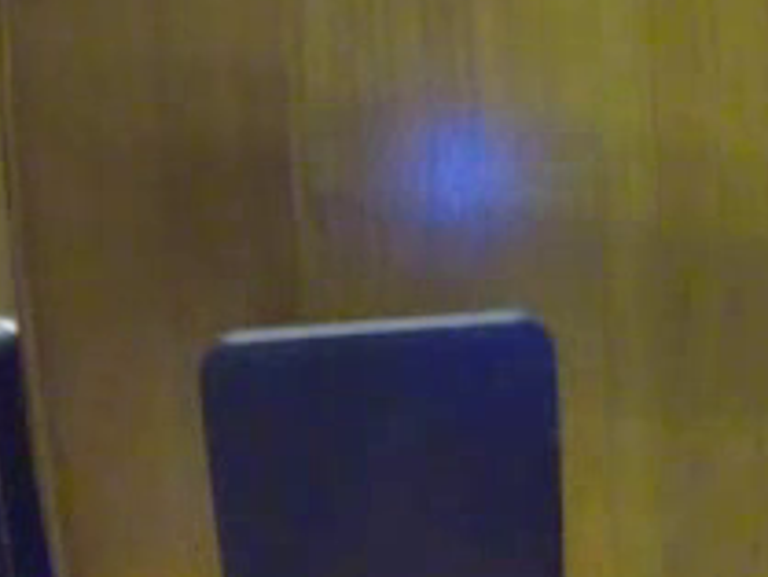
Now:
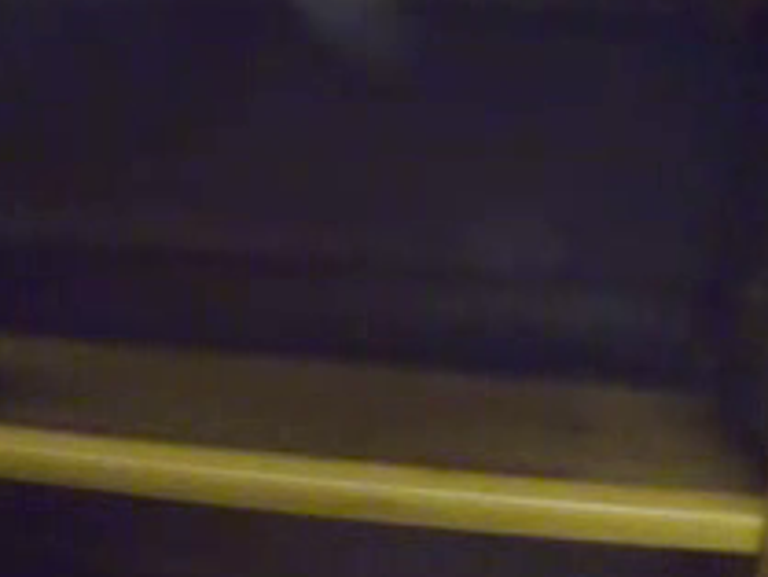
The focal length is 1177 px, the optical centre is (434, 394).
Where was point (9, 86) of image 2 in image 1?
out of view
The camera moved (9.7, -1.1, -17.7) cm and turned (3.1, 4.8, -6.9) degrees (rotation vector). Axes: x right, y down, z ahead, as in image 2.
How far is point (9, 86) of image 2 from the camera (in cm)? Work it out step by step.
In image 1: out of view, so can't triangulate
Estimated depth ≈ 65.5 cm
